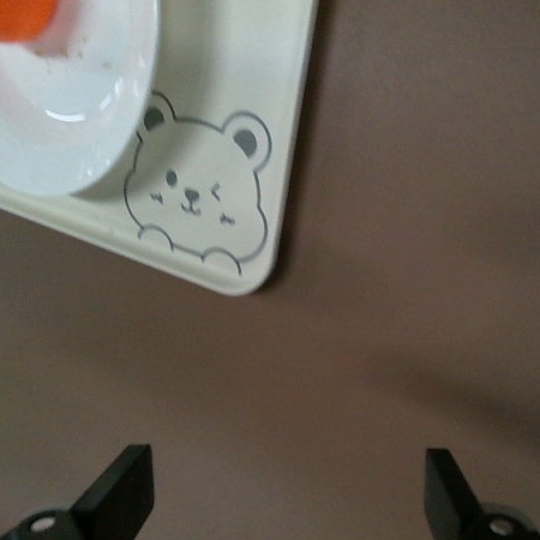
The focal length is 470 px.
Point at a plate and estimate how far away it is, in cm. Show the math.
Position in the image: (46, 111)
Opposite edges: (48, 27), (48, 196)
Apparent size = 196 - 27 = 169 px
Real size ≈ 10.4 cm
Distance = focal length * real size / apparent size = 470 * 10.4 / 169 = 28.9 cm
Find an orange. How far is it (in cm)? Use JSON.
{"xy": [5, 21], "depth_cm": 27.0}
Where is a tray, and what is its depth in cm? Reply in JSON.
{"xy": [190, 204], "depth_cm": 29.0}
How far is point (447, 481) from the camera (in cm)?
12.5
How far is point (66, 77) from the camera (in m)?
0.29
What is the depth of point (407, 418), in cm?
27.6
